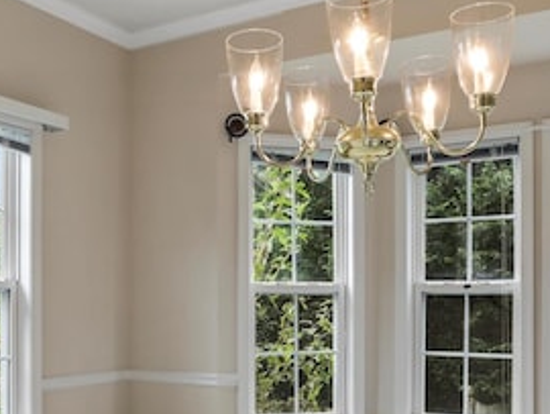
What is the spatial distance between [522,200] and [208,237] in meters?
1.59

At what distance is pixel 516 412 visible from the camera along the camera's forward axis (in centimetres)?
380

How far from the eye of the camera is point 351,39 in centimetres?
190

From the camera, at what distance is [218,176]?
400 centimetres

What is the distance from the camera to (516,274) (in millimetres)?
3887

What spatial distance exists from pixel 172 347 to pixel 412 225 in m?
1.46

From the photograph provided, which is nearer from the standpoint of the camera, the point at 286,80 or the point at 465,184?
the point at 286,80

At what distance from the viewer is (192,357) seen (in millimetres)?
3957

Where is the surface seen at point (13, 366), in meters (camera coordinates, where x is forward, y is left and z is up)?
(3.45, 1.25, -0.75)

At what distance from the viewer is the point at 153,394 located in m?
4.04

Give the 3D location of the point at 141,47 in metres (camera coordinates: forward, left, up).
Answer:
(4.27, 0.75, 0.87)

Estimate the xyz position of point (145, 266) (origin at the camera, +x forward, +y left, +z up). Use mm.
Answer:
(4147, 721, -331)

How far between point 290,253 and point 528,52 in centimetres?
151

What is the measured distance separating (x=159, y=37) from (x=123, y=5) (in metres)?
0.35

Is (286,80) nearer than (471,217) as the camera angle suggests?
Yes

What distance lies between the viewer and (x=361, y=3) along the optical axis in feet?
6.32

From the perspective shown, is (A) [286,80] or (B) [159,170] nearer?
(A) [286,80]

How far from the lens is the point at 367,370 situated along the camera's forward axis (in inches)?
160

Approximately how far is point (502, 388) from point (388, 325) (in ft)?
2.16

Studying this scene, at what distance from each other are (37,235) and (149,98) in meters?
1.09

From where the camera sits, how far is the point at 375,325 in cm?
412
